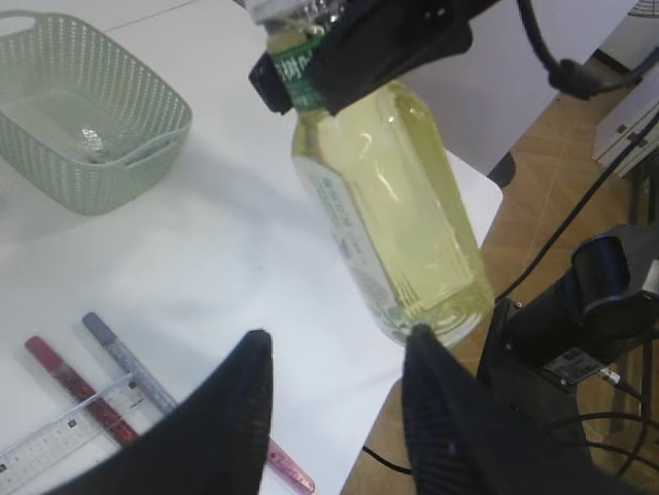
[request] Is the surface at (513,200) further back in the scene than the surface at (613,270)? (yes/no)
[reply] yes
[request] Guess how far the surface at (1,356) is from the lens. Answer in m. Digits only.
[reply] 0.410
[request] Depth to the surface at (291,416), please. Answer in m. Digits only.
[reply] 0.469
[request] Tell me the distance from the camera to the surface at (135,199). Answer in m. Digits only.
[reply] 0.552
